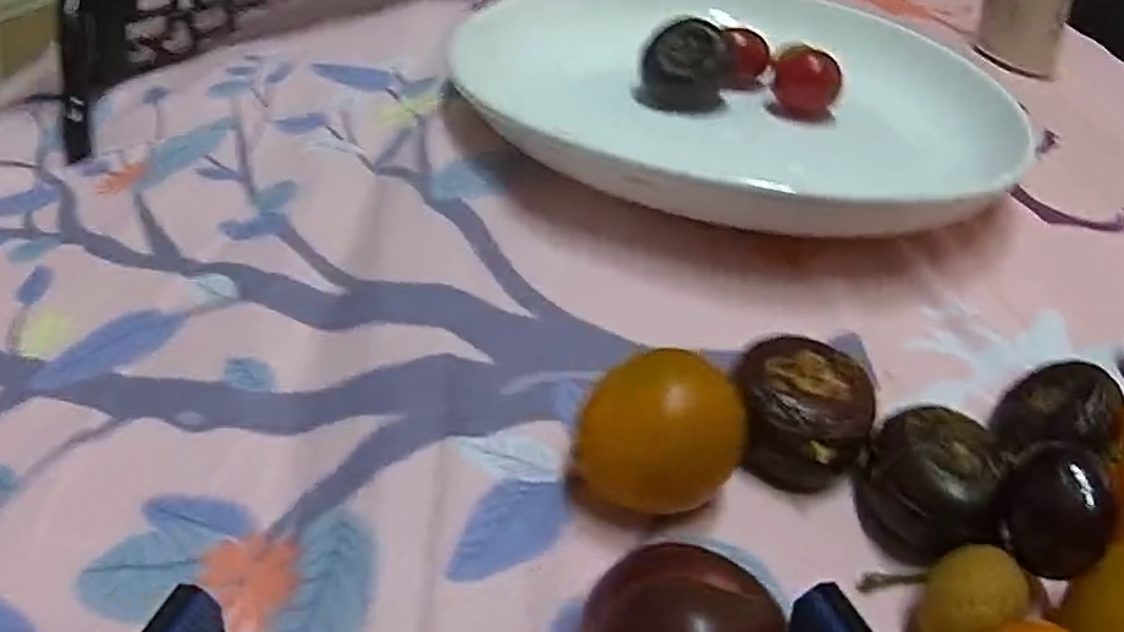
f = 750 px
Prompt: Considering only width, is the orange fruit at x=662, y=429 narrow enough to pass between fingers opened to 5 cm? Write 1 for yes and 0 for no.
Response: 1

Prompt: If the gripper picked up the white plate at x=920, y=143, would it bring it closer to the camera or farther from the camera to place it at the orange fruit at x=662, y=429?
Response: Closer

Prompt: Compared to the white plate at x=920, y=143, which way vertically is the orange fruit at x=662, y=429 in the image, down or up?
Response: Down

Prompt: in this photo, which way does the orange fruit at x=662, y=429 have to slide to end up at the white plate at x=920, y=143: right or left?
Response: Right

